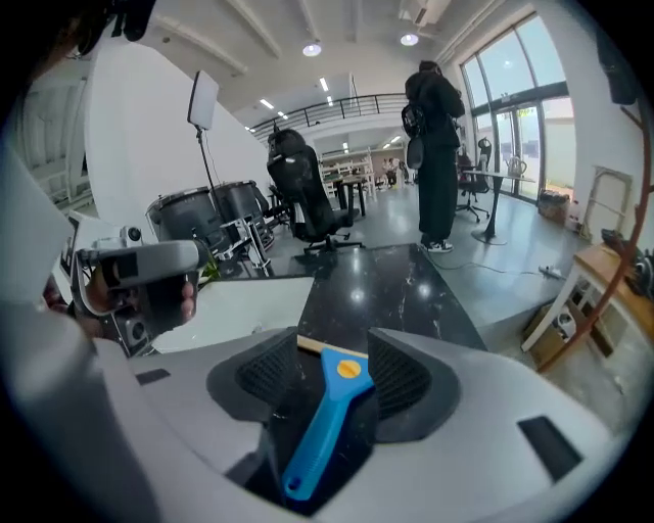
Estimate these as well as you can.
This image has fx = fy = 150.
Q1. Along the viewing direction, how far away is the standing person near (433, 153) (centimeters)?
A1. approximately 90.9 cm

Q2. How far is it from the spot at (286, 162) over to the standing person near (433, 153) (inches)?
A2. approximately 42.9 in

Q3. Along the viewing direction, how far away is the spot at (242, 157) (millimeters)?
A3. approximately 2634 mm

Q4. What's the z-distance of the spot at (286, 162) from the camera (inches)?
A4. approximately 36.8 in

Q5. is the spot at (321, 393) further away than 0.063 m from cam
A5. yep

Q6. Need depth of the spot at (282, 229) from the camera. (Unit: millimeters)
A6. approximately 3322 mm

